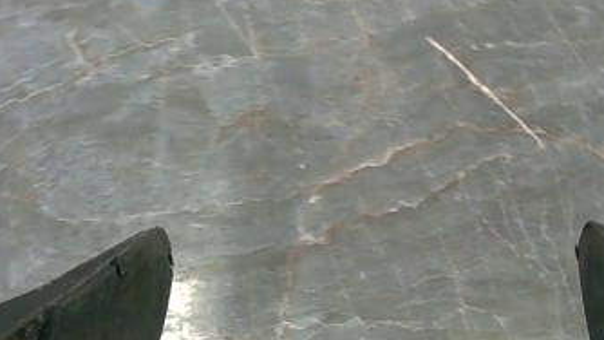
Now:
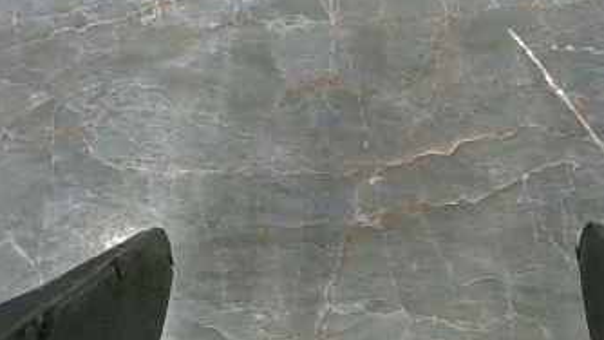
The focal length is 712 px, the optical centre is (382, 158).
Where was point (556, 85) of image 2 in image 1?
[480, 84]
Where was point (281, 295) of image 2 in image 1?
[239, 319]
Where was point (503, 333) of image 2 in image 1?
[458, 327]
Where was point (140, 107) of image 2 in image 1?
[86, 163]
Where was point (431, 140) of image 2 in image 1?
[364, 153]
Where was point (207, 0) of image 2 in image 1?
[136, 55]
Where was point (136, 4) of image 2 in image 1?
[71, 69]
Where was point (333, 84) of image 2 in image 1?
[264, 114]
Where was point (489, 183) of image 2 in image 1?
[426, 186]
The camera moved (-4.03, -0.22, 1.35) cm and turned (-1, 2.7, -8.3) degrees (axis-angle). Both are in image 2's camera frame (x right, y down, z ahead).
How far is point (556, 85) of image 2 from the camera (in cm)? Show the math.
Match in image 1: (480, 84)
Lens distortion: small
Without the rotation = (480, 84) rotated by (1, -2.7, 8.3) degrees = (457, 84)
Disparity in x = 457 - 556 = -99 px
Pixels from centre = 457 - 382 = 75 px
Depth = (focal length * move right - pixels from centre * move ahead) / disparity = (712 * (-4.03) - 75 * 1.35) / (-99) = (-2869.36 - 101.25) / (-99) = -2970.61 / (-99) = 30.0 cm
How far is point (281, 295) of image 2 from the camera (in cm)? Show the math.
Match in image 1: (239, 319)
Lens distortion: small
Without the rotation = (239, 319) rotated by (1, -2.7, 8.3) degrees = (183, 283)
Disparity in x = 183 - 281 = -98 px
Pixels from centre = 183 - 382 = -199 px
Depth = (focal length * move right - pixels from centre * move ahead) / disparity = (712 * (-4.03) - (-199) * 1.35) / (-98) = (-2869.36 - (-268.65)) / (-98) = -2600.71 / (-98) = 26.5 cm
